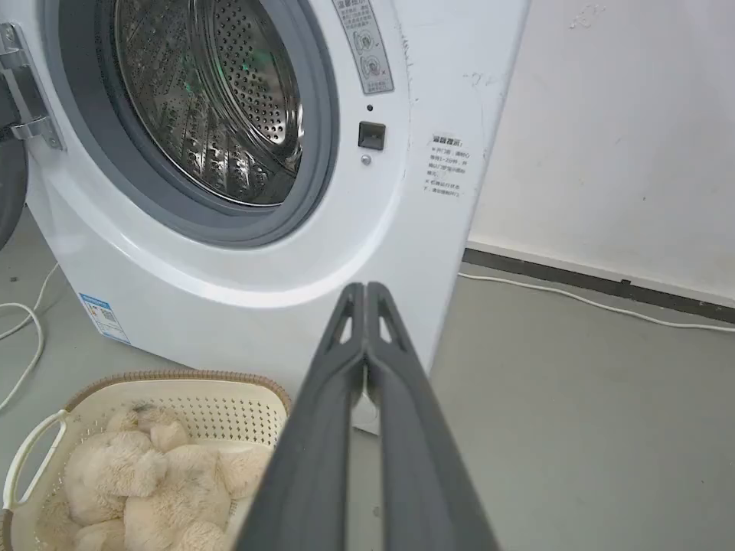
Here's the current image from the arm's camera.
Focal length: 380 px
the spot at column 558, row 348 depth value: 782 mm
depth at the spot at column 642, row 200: 756 mm
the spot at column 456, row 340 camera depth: 788 mm
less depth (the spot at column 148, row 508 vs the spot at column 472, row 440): The spot at column 148, row 508
